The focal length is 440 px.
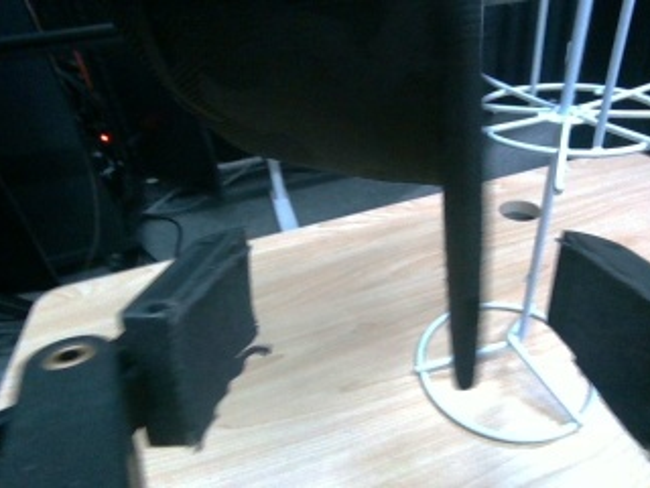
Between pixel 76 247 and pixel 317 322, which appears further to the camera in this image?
pixel 76 247

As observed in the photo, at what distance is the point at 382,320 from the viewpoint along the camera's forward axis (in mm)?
392

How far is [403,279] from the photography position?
43.5cm

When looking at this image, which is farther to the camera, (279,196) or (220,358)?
(279,196)

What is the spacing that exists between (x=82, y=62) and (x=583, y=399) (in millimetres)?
1898

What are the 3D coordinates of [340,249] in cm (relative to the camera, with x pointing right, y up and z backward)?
(1.8, -0.6, -49.1)

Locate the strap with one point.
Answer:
[460, 245]

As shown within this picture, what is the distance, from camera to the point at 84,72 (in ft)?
5.48

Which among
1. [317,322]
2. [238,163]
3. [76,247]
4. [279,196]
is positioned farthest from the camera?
[238,163]

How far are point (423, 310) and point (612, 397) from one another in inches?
12.57

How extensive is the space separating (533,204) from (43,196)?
52.01 inches

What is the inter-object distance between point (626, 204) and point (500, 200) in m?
0.14

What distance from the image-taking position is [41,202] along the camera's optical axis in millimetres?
1319

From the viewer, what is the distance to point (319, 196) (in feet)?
6.01

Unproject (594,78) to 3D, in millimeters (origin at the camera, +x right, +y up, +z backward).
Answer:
(874, 538, -1352)

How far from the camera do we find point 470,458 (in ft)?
0.91

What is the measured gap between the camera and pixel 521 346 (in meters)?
0.32

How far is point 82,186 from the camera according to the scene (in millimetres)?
1321
